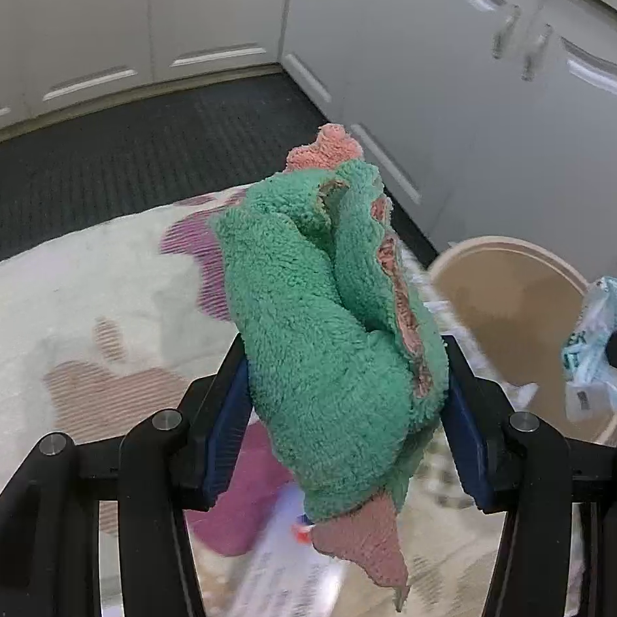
Is the green plush cloth more than 2 centimetres in width? Reply YES or NO. Answer: YES
what depth is the green plush cloth at
Measure in centimeters. Answer: About 8.9 centimetres.
